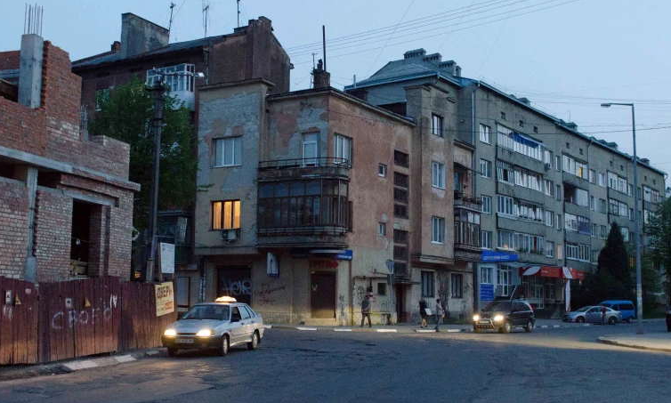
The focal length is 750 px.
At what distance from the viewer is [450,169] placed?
5066 centimetres

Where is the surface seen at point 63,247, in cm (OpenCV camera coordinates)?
(-728, 124, 2017)

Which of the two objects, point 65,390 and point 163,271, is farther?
point 163,271

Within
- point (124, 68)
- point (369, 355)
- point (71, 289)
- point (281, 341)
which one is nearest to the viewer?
point (71, 289)

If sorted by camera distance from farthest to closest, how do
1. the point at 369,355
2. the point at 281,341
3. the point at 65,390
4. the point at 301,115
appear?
the point at 301,115 → the point at 281,341 → the point at 369,355 → the point at 65,390

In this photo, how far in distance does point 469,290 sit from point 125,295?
1442 inches

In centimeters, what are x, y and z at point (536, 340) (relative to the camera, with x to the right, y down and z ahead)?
(811, 561, 3049)

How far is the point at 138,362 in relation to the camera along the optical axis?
19360 mm

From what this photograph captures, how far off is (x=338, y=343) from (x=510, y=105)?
40152mm

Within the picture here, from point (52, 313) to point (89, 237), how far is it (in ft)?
17.5

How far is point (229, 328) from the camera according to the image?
21126 millimetres

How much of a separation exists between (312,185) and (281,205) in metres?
2.09

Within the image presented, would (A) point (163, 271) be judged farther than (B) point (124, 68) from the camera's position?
No

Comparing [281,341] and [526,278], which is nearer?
[281,341]

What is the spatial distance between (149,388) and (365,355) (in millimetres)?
8599

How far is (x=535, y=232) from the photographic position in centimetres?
6380

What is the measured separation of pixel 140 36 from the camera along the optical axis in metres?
54.4

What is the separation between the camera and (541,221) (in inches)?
2563

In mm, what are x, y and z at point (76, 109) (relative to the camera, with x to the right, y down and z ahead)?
(-7139, -2532, 20770)

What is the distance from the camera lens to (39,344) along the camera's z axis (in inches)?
659

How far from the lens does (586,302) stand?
68.2 metres

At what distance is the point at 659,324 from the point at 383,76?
2792 centimetres

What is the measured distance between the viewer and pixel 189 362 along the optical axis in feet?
62.8
